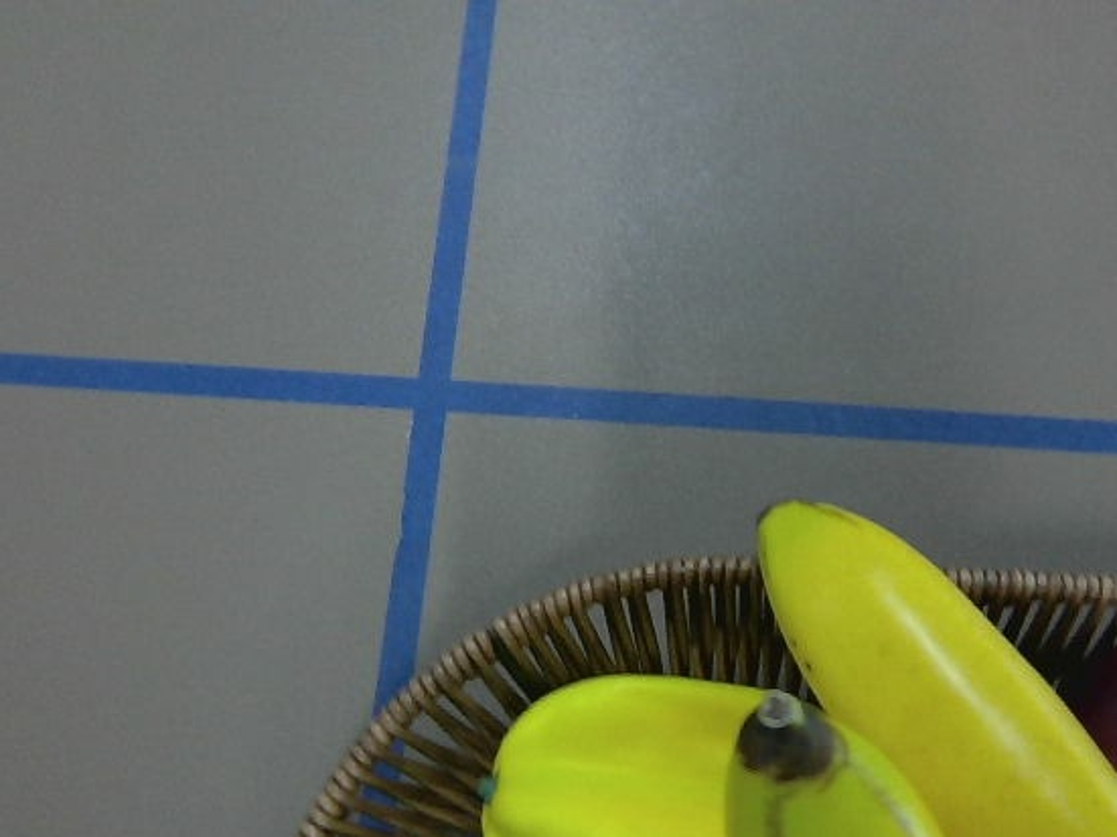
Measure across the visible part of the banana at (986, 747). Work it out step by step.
Physical span ≈ 3.0 cm
Endpoints: (921, 791), (1059, 700)
Span in pixels = √((1059 − 921)² + (791 − 700)²) = 165 px
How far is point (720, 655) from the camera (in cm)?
24.8
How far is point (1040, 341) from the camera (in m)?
0.285
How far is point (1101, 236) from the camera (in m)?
0.292
